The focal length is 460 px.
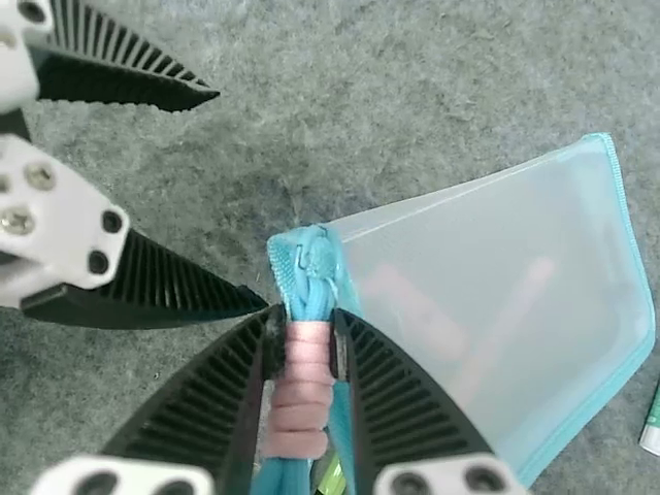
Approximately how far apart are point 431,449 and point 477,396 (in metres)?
0.17

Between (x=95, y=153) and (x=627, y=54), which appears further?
(x=627, y=54)

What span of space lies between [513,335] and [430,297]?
5.6 centimetres

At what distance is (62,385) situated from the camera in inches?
8.40

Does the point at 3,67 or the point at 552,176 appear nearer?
the point at 3,67

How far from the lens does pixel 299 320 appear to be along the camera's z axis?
0.14 metres

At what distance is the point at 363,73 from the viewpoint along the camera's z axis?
265mm

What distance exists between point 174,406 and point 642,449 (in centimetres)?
27.8

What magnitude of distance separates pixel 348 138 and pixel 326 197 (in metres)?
0.04

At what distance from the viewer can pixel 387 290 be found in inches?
9.03

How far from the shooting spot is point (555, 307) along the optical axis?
10.42 inches

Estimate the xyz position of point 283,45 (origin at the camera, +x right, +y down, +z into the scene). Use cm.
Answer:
(-3.1, -11.2, 25.8)

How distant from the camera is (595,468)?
254 millimetres

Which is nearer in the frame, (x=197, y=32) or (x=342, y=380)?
(x=342, y=380)

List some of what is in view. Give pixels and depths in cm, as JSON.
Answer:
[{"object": "pouch", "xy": [495, 310], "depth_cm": 24.9}]

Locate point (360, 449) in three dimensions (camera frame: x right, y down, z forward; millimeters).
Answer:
(4, 37, 86)

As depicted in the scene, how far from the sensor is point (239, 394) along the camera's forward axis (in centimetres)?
9.9

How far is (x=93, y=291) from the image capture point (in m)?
0.11
